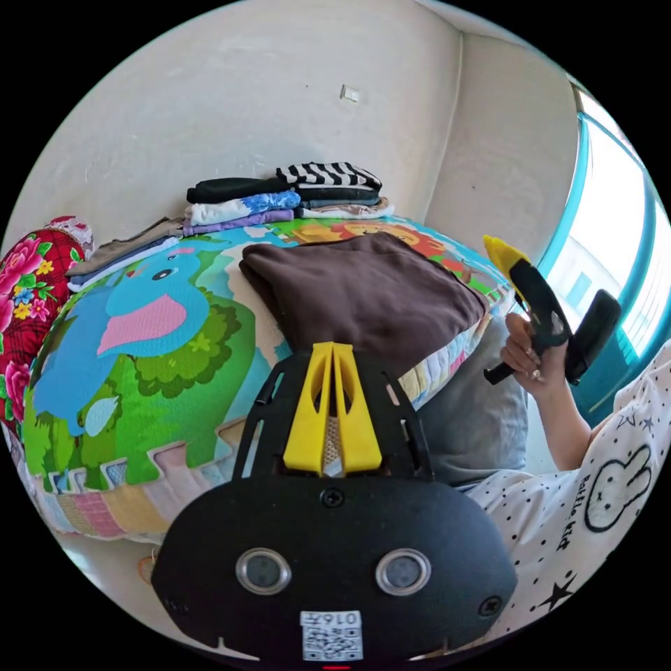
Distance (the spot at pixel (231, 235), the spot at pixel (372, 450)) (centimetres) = 66.4
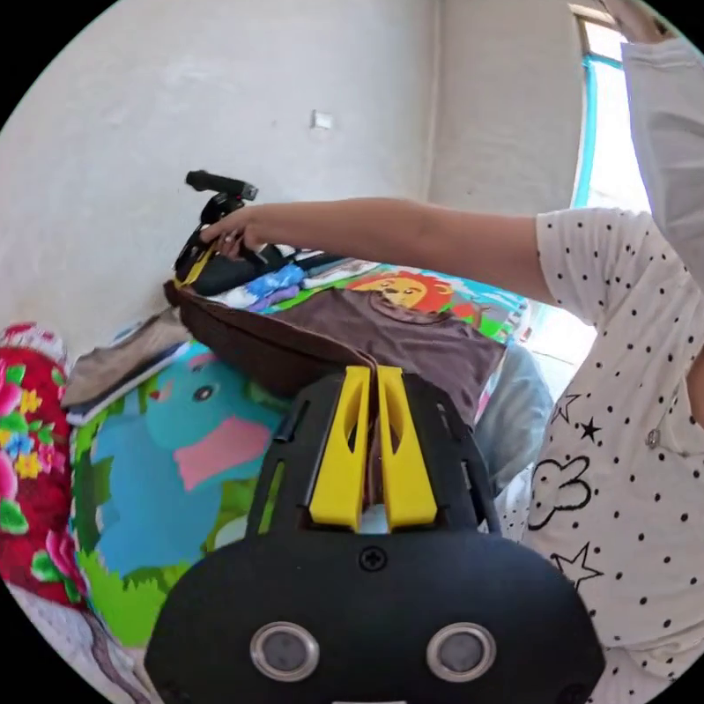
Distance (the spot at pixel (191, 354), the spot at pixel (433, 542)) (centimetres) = 72.7
